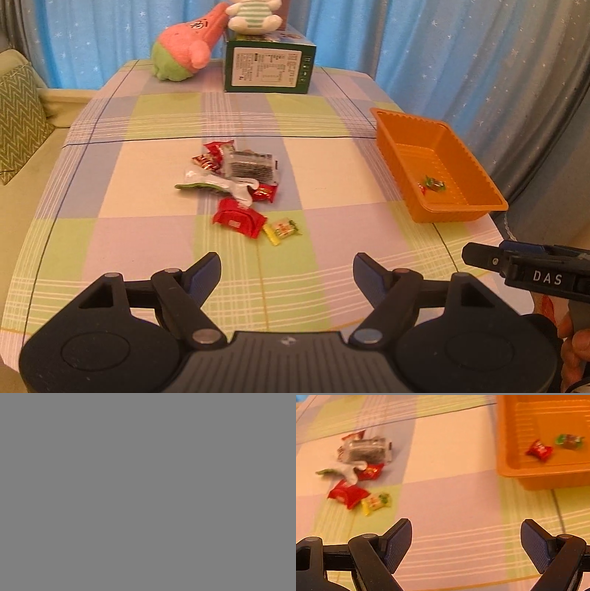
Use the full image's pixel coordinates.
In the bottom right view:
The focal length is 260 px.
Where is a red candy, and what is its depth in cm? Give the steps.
Position in the image: (539, 450)
Endpoints: (530, 446), (550, 456)
Size in pixels = sqrt((550 - 530)**2 + (456 - 446)**2) = 22 px
Real size ~ 3.4 cm
Distance from the camera = focal length * real size / size in pixels = 260 * 3.4 / 22 = 40.2 cm
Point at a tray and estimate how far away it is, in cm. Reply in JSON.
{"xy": [581, 469], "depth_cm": 27.5}
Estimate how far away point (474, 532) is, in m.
0.320
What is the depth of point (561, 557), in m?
0.076
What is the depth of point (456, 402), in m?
0.537
